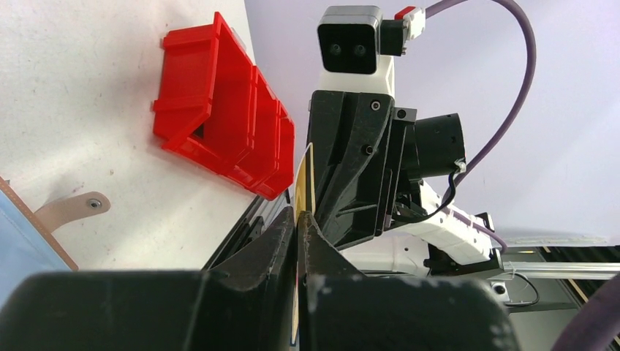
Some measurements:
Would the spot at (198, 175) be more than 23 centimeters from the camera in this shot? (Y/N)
Y.
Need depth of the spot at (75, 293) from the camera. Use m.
Roughly 0.031 meters.
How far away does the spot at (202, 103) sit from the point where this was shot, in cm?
Roughly 36.0 centimeters.
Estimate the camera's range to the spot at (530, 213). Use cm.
Roughly 82.3 centimeters.
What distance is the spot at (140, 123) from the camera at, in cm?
Roughly 36.3 centimeters.
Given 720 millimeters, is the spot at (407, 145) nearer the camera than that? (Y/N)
Y.
